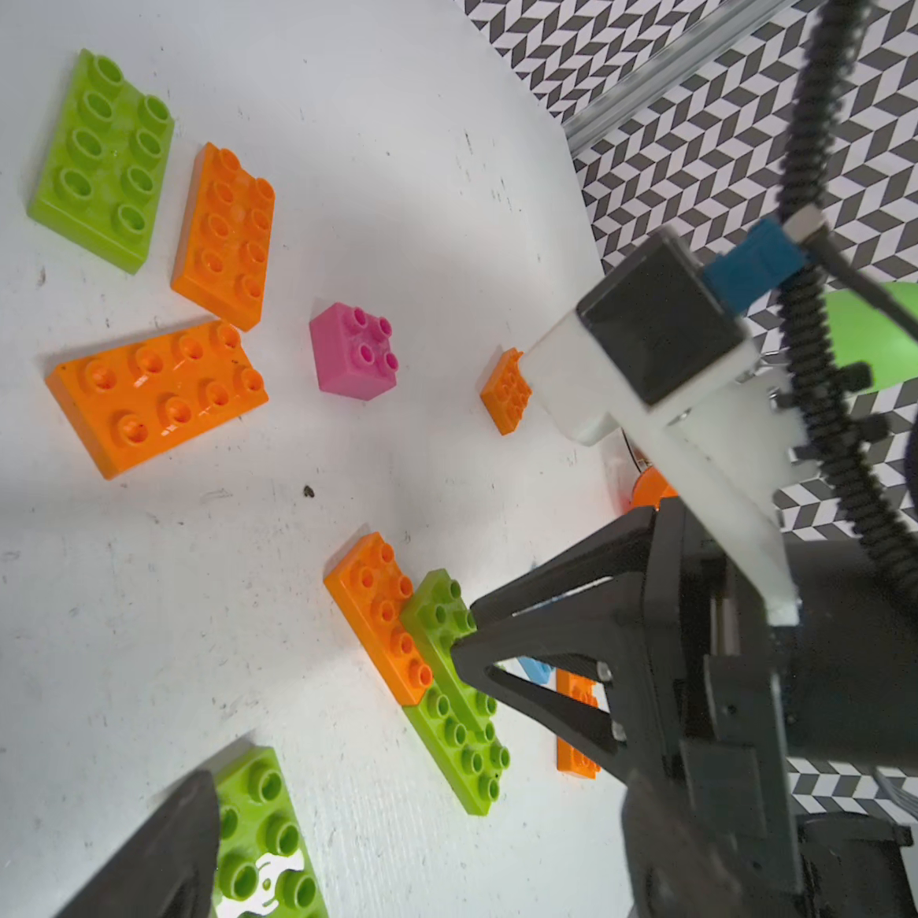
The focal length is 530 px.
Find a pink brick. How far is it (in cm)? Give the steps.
Pixel: (353, 338)
Opposite edges: (347, 305), (363, 400)
Apparent span = √((363 − 347)² + (400 − 305)²) = 96 px
Real span ≈ 4.1 cm
Distance from the camera = focal length × real span / apparent span = 530 × 4.1 / 96 = 22.6 cm
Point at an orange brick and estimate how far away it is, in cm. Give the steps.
Pixel: (148, 394)
Opposite edges: (74, 427), (240, 345)
Apparent span = √((240 − 74)² + (427 − 345)²) = 185 px
Real span ≈ 6.0 cm
Distance from the camera = focal length × real span / apparent span = 530 × 6.0 / 185 = 17.2 cm
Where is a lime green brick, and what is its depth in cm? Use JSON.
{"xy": [95, 198], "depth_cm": 16.6}
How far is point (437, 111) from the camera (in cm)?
40.5
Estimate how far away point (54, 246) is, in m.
0.162
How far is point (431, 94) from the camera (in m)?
0.403
